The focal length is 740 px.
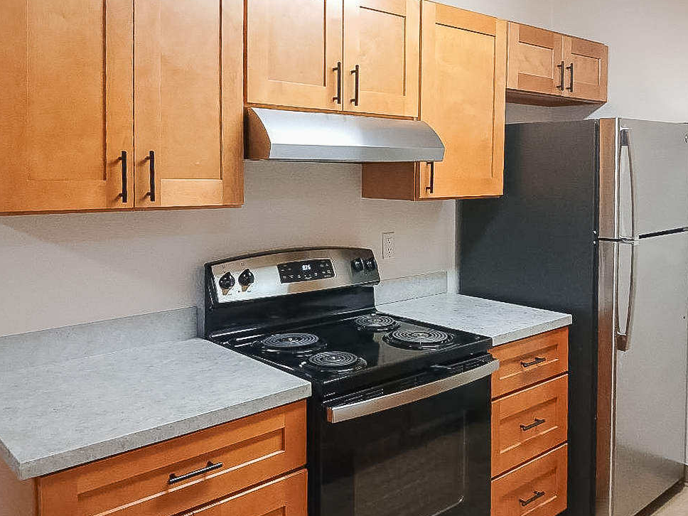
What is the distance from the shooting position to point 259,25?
215 cm

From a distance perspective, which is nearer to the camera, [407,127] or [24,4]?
[24,4]

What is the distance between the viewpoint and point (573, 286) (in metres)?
2.91

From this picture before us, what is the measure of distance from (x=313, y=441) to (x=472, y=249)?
5.01 feet

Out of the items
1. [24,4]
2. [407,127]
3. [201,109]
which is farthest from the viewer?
[407,127]

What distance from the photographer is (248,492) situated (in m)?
1.89

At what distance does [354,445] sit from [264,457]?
0.28 metres

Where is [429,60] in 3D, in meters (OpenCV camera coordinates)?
(0.30, -0.70, 2.61)

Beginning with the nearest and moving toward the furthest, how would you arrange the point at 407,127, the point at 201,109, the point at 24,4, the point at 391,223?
the point at 24,4, the point at 201,109, the point at 407,127, the point at 391,223

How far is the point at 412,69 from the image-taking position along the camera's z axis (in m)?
2.56

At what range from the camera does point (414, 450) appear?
2.23 metres

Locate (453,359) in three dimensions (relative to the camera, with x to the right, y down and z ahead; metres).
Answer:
(0.35, 0.32, 2.35)

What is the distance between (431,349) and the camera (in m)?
2.32

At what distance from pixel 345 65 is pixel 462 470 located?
1365mm

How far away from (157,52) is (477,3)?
6.03 feet

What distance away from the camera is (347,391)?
206 cm

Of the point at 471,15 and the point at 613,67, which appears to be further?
the point at 613,67

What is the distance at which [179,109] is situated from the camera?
2.01 metres

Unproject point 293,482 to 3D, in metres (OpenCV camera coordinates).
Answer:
(-0.14, 0.61, 1.98)

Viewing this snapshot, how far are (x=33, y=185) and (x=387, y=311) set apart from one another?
1.55 metres

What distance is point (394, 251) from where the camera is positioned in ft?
10.1

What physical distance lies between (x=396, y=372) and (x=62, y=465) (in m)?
0.99

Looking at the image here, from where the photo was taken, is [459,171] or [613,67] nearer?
[459,171]
